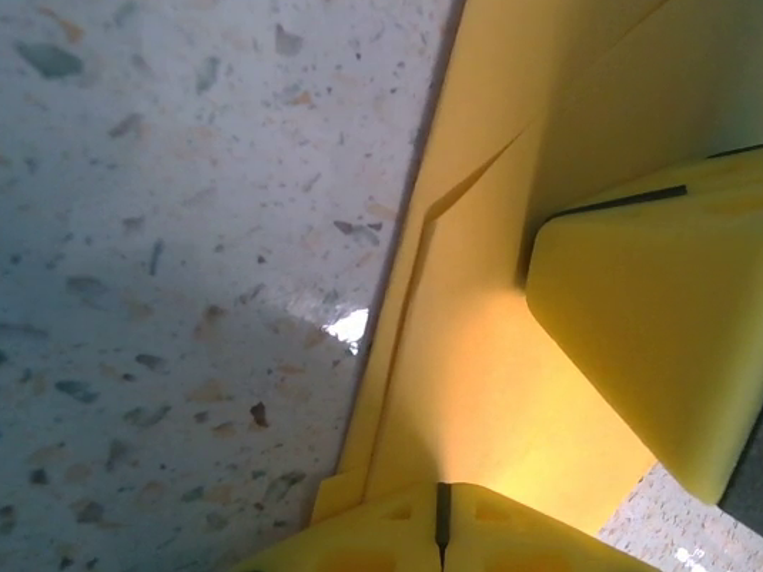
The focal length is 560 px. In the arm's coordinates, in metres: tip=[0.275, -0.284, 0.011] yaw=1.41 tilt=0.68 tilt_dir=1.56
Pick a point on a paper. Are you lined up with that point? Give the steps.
Paper: at (472, 381)
Where the gripper would land if it went straight down: (435, 504)
Error right in the picture ≈ 0.007 m
Error up in the picture ≈ 0.022 m
Picture right, in the arm's axes = (cos(yaw), sin(yaw)) = (cos(1.41), sin(1.41)) = (0.160, 0.987)
Picture up, in the arm's axes = (-sin(yaw), cos(yaw)) = (-0.987, 0.160)
Move = error right × picture right + error up × picture up = 0.007 × (0.160, 0.987) + 0.022 × (-0.987, 0.160) = (-0.021, 0.010) m
Goal = tip + move = (0.275, -0.284) + (-0.021, 0.010) = (0.254, -0.274) m
Distance to move = √((-0.021)² + 0.010²) = 0.023 m
Lined up (within 0.02 m)? 0.023 ≥ 0.02, so no
